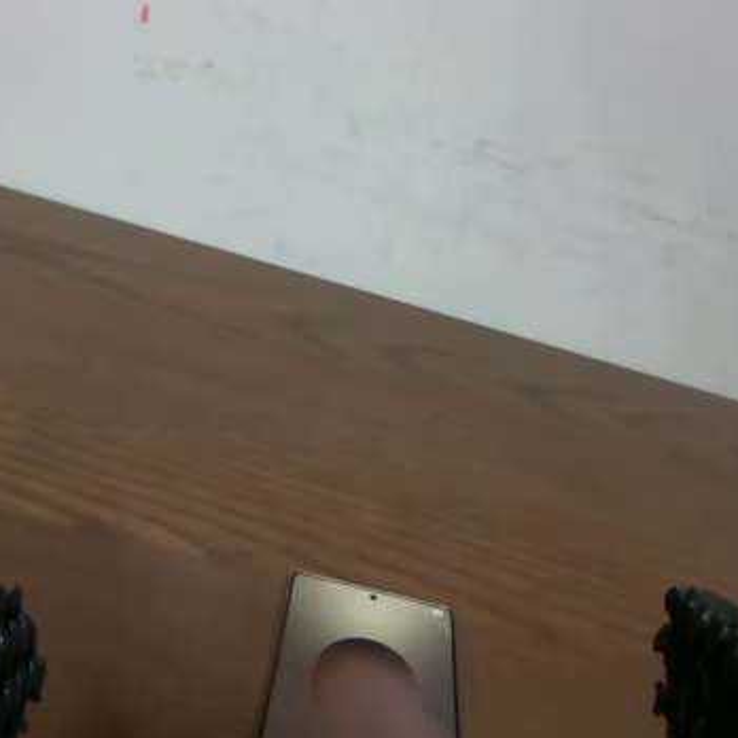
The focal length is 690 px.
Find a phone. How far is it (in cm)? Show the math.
Position in the image: (361, 709)
Edge pixels: (276, 669), (454, 669)
Apparent size = 454 - 276 = 178 px
True size ≈ 7.6 cm
Depth = focal length * true size / apparent size = 690 * 7.6 / 178 = 29.5 cm
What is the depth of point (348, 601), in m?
0.306
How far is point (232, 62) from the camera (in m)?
0.524
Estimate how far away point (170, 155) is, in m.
0.558
